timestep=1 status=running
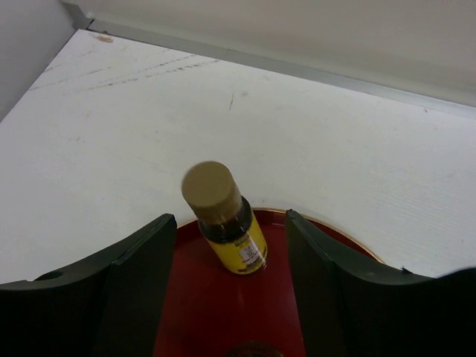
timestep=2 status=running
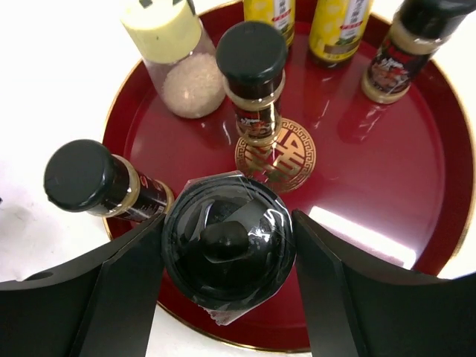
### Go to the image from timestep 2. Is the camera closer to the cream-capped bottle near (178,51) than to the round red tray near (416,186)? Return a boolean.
true

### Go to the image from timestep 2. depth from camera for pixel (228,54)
about 16.4 cm

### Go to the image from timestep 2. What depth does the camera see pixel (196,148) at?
about 26.6 cm

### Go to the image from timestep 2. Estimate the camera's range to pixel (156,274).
about 12.5 cm

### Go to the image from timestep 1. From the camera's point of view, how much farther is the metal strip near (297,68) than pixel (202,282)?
about 10.1 cm

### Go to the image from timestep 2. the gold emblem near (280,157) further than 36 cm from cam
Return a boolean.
false

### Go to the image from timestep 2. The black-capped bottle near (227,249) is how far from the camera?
about 10.4 cm

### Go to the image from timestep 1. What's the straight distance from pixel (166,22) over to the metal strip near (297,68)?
about 21.3 cm

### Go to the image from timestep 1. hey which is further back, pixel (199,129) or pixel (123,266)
pixel (199,129)

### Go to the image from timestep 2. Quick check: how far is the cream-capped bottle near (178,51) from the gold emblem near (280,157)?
about 11.8 cm

